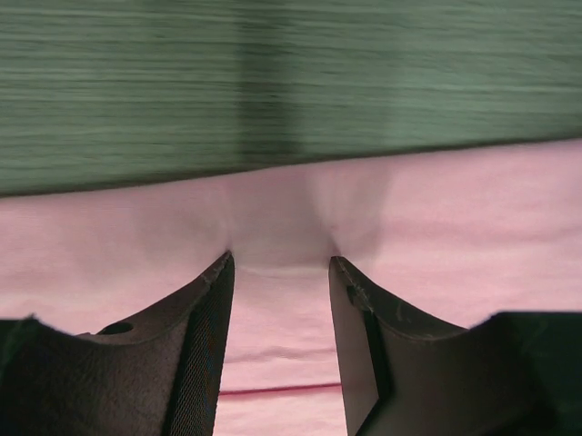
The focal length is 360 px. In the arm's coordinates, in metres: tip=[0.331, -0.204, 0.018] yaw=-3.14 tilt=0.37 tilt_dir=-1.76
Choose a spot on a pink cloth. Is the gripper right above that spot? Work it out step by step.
Pink cloth: pixel (469, 233)
Where the gripper would land: (283, 259)
Gap right in the image ~ 0.079 m
Gap up in the image ~ 0.011 m
Image right, in the arm's axes = (cos(yaw), sin(yaw)) = (cos(-3.14), sin(-3.14)) = (-1.000, -0.002)
Image up, in the arm's axes = (-sin(yaw), cos(yaw)) = (0.002, -1.000)
Move = gap right * image right + gap up * image up = 0.079 * (-1.000, -0.002) + 0.011 * (0.002, -1.000) = (-0.079, -0.011) m
Target = tip + move = (0.331, -0.204) + (-0.079, -0.011) = (0.252, -0.215) m
Distance to move = sqrt((-0.079)**2 + (-0.011)**2) = 0.080 m
Lined up (within 0.02 m)? 0.080 >= 0.02, so no
